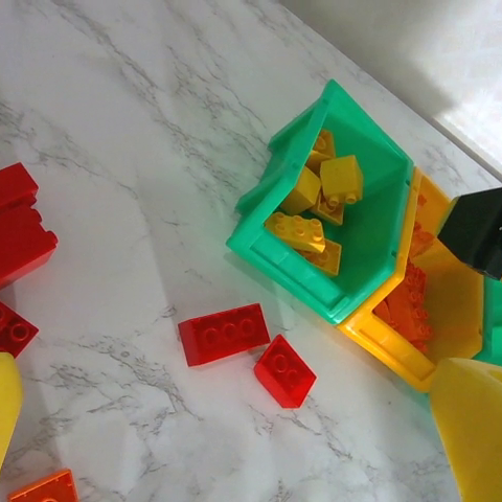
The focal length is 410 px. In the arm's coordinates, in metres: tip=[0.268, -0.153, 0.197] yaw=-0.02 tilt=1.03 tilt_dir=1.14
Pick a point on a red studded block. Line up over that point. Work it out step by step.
Red studded block: at (219, 335)
Spot straight below the gripper: (50, 398)
Gap right in the picture ≈ 0.102 m
Gap up in the picture ≈ 0.046 m
Picture right, in the arm's axes = (cos(yaw), sin(yaw)) = (cos(-0.02), sin(-0.02)) = (1.000, -0.020)
Picture up, in the arm's axes = (-sin(yaw), cos(yaw)) = (0.020, 1.000)
Move = gap right × picture right + gap up × picture up = 0.102 × (1.000, -0.020) + 0.046 × (0.020, 1.000) = (0.103, 0.044) m
New position = tip + move = (0.268, -0.153) + (0.103, 0.044) = (0.371, -0.109) m
Distance to move = √(0.103² + 0.044²) = 0.112 m
Lined up already (within 0.02 m)? 0.112 ≥ 0.02, so no
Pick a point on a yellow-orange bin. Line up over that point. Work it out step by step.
Yellow-orange bin: at (454, 295)
Spot straight below the gripper: (50, 398)
Gap right in the picture ≈ 0.358 m
Gap up in the picture ≈ 0.108 m
Picture right, in the arm's axes = (cos(yaw), sin(yaw)) = (cos(-0.02), sin(-0.02)) = (1.000, -0.020)
Picture up, in the arm's axes = (-sin(yaw), cos(yaw)) = (0.020, 1.000)
Move = gap right × picture right + gap up × picture up = 0.358 × (1.000, -0.020) + 0.108 × (0.020, 1.000) = (0.360, 0.101) m
New position = tip + move = (0.268, -0.153) + (0.360, 0.101) = (0.628, -0.052) m
Distance to move = √(0.360² + 0.101²) = 0.374 m
Lined up already (within 0.02 m)? 0.374 ≥ 0.02, so no
